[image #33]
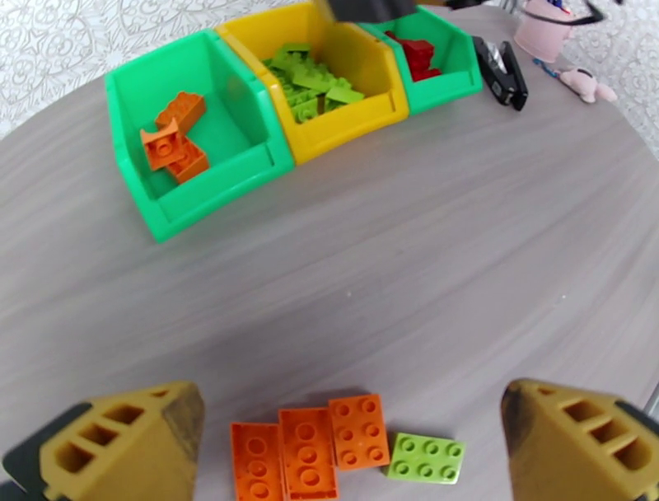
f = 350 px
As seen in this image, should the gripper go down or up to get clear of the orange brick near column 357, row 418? up
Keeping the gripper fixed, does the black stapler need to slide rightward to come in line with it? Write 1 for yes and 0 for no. 0
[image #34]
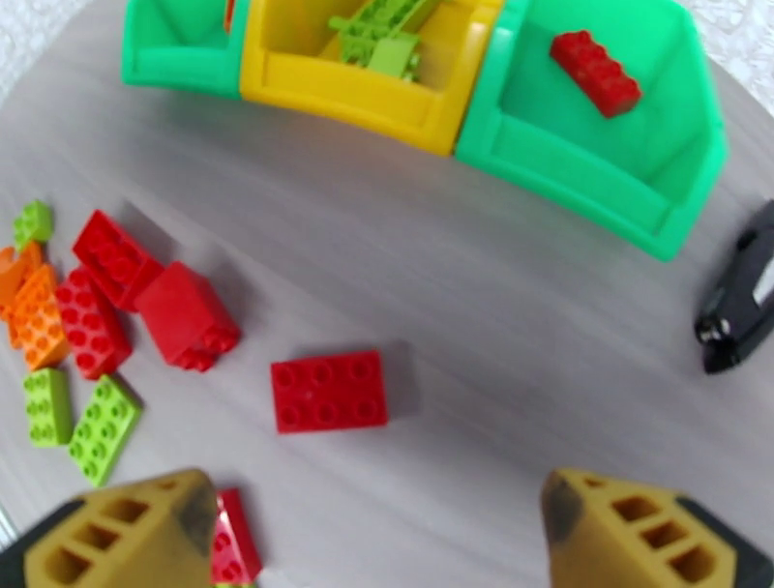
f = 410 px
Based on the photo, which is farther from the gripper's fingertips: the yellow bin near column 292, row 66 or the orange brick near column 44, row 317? the orange brick
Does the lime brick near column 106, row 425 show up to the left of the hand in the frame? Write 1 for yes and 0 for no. 1
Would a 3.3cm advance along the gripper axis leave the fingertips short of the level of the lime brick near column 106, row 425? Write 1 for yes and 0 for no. 1
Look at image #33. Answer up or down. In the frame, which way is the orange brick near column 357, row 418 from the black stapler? down
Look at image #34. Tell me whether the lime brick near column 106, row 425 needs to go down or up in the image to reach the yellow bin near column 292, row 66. up
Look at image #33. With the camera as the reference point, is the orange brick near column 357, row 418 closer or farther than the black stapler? closer
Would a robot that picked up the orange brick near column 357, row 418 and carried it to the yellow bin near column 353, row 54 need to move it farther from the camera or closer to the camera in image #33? farther
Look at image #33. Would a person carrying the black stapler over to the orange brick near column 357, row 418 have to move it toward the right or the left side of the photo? left
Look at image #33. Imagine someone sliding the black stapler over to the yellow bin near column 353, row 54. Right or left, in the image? left
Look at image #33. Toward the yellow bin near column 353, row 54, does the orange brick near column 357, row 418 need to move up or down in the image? up
